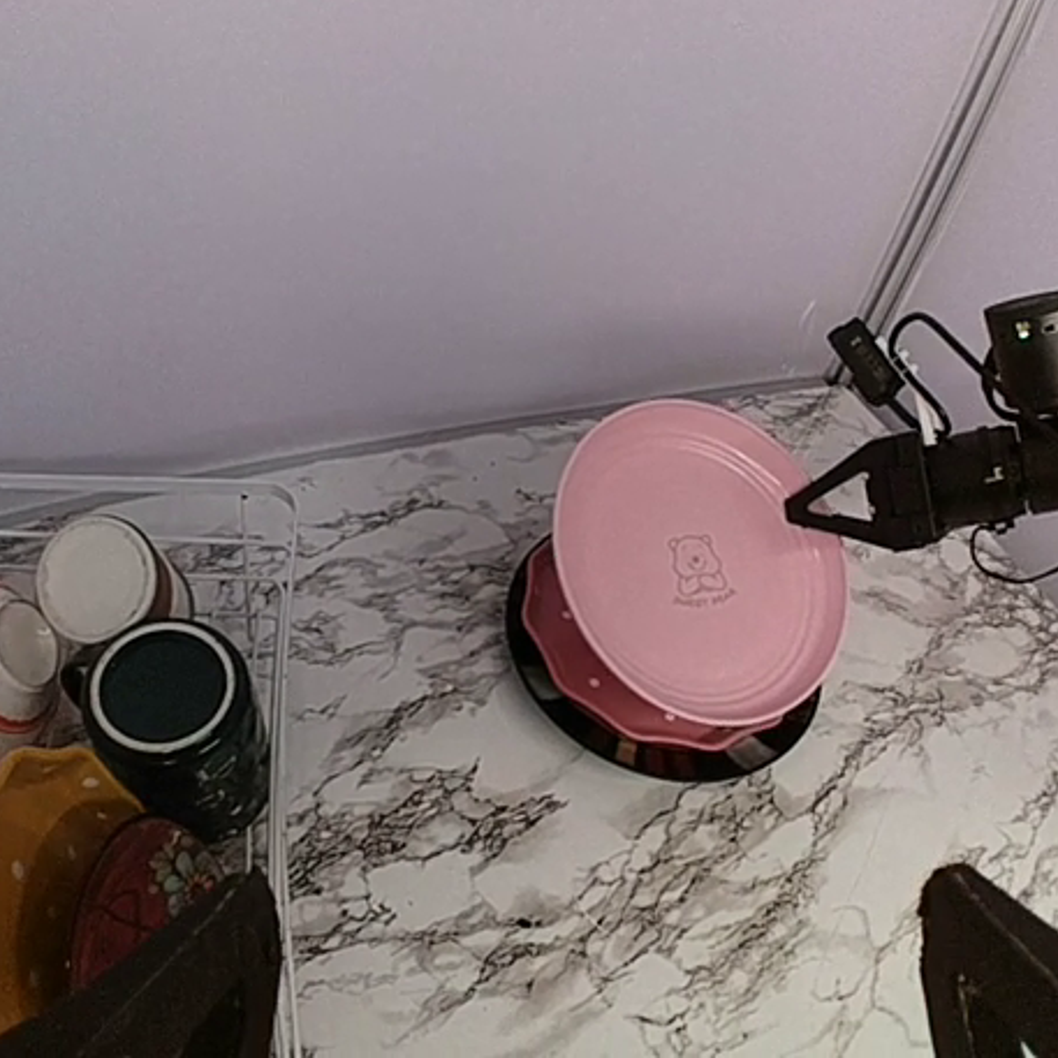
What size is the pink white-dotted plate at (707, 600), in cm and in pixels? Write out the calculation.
True size ≈ 20.2 cm
Opposite edges: (622, 410), (776, 719)
Size in pixels = √((776 - 622)² + (719 - 410)²) = 345 px
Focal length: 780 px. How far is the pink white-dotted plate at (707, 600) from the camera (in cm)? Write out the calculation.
Distance from the camera = focal length · true size / size in pixels = 780 · 20.2 / 345 = 45.7 cm
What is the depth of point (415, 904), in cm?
37.5
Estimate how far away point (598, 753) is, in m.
0.44
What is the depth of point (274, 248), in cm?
47.5
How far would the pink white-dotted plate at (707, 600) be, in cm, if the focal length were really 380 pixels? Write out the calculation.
Distance from the camera = focal length · true size / size in pixels = 380 · 20.2 / 345 = 22.2 cm
